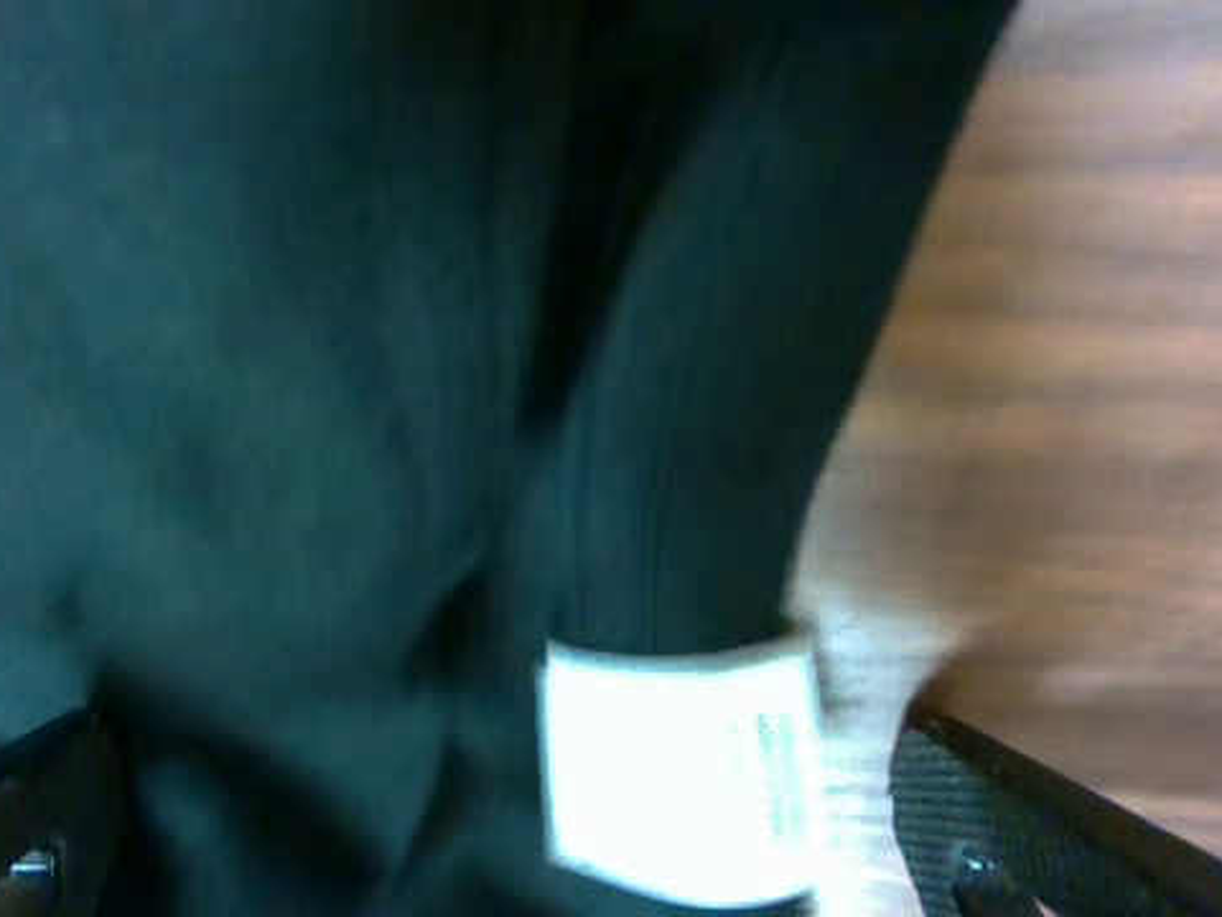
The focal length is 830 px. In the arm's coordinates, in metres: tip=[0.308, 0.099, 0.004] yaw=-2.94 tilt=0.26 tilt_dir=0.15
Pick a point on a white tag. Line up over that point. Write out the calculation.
White tag: pixel (681, 734)
Spot straight below the gripper: (512, 737)
Gap right in the image ≈ 0.018 m
Gap up in the image ≈ 0.005 m
Image right, in the arm's axes = (cos(yaw), sin(yaw)) = (cos(-2.94), sin(-2.94)) = (-0.980, -0.200)
Image up, in the arm's axes = (-sin(yaw), cos(yaw)) = (0.200, -0.980)
Move = gap right × image right + gap up × image up = 0.018 × (-0.980, -0.200) + 0.005 × (0.200, -0.980) = (-0.017, -0.009) m
Goal = tip + move = (0.308, 0.099) + (-0.017, -0.009) = (0.291, 0.090) m
Length of the move = √((-0.017)² + (-0.009)²) = 0.019 m
Lined up before moving (within 0.02 m)? 0.019 < 0.02, so yes
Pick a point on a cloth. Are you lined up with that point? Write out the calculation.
Cloth: pixel (291, 332)
Spot straight below the gripper: (512, 737)
Gap right in the image ≈ -0.022 m
Gap up in the image ≈ 0.048 m
Image right, in the arm's axes = (cos(yaw), sin(yaw)) = (cos(-2.94), sin(-2.94)) = (-0.980, -0.200)
Image up, in the arm's axes = (-sin(yaw), cos(yaw)) = (0.200, -0.980)
Move = gap right × image right + gap up × image up = -0.022 × (-0.980, -0.200) + 0.048 × (0.200, -0.980) = (0.031, -0.043) m
Goal = tip + move = (0.308, 0.099) + (0.031, -0.043) = (0.339, 0.056) m
Length of the move = √(0.031² + (-0.043)²) = 0.053 m
Lined up (within 0.02 m)? 0.053 ≥ 0.02, so no
